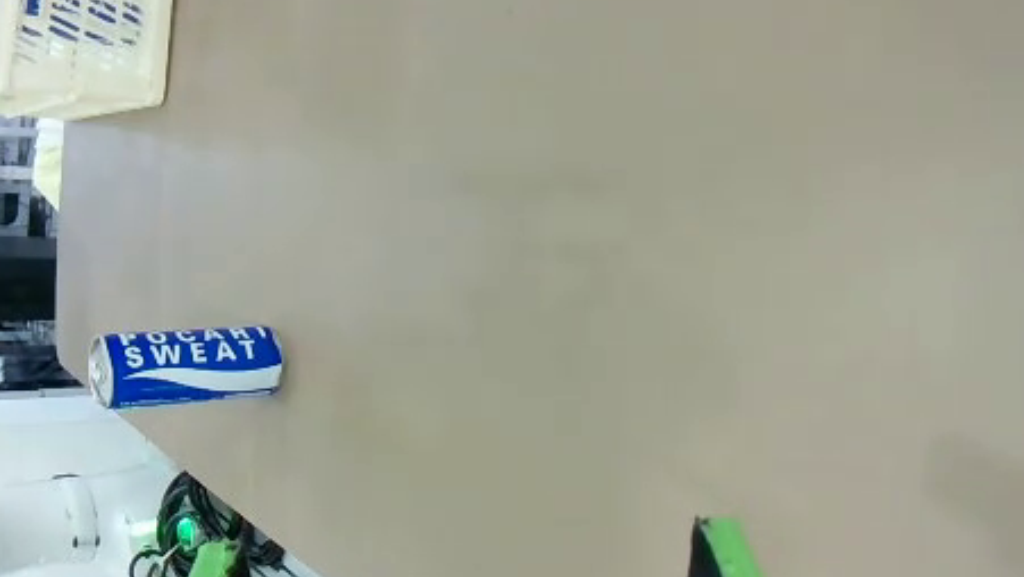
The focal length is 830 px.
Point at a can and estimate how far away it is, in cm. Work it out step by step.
Position in the image: (173, 364)
Opposite edges: (88, 371), (281, 363)
Span in the image = sqrt((281 - 88)^2 + (371 - 363)^2) = 193 px
Actual span ≈ 12.7 cm
Depth = focal length * actual span / span in the image = 830 * 12.7 / 193 = 54.6 cm
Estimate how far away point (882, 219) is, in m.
0.237
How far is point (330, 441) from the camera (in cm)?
51.4
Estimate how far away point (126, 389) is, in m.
0.483
